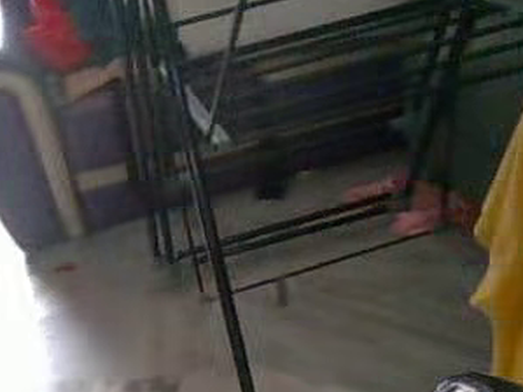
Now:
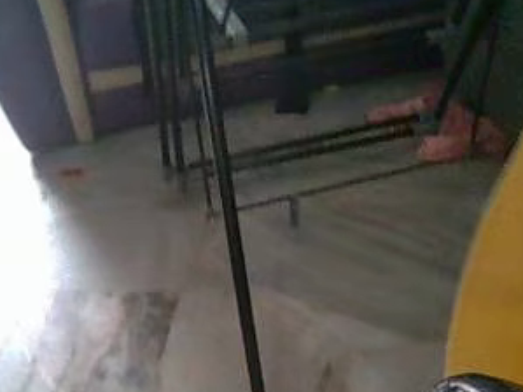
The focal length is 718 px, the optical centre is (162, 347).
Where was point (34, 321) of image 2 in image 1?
out of view
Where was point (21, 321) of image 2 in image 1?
out of view
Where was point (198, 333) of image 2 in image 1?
out of view
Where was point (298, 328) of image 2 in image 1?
out of view
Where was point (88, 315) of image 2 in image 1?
out of view
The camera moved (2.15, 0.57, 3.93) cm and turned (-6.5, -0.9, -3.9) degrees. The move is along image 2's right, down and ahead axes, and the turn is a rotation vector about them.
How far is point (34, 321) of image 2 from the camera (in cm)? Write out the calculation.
Same point in image 1: out of view, so can't triangulate
Depth by eye ≈ 127.9 cm
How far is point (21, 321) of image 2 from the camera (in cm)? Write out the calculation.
Same point in image 1: out of view, so can't triangulate
Depth by eye ≈ 128.5 cm
